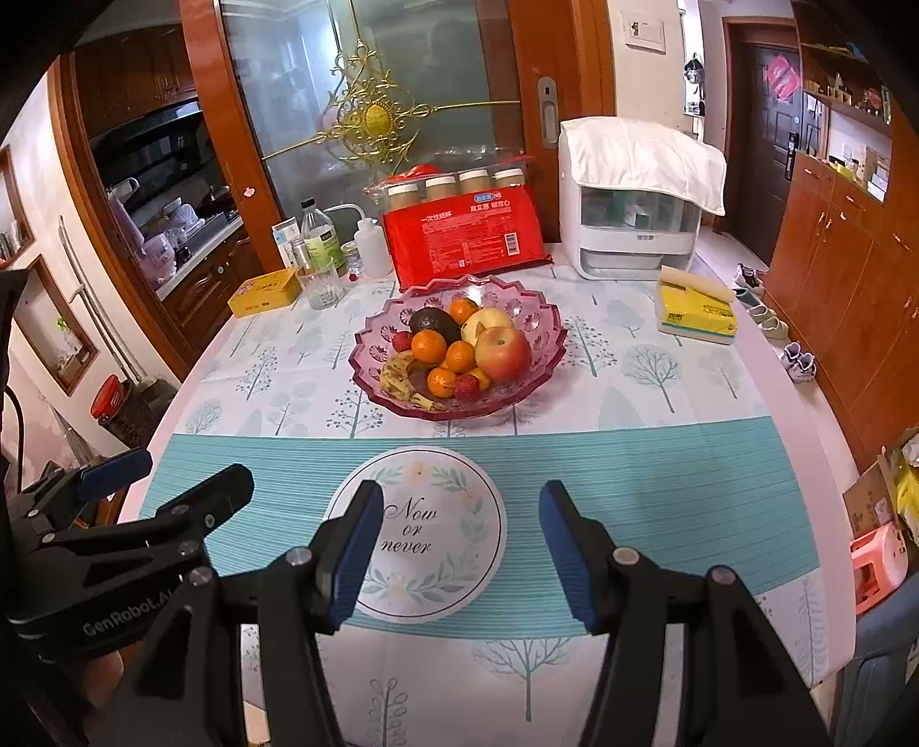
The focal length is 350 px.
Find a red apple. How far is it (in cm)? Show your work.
Pixel: (503, 352)
Opposite edges: (501, 326), (504, 383)
Size in pixels = √((504 − 501)² + (383 − 326)²) = 57 px
Physical size ≈ 6.8 cm
Depth = focal length × physical size / size in pixels = 350 × 6.8 / 57 = 41.8 cm
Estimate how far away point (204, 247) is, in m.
1.284
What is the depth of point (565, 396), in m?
0.439
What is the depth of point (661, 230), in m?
0.494
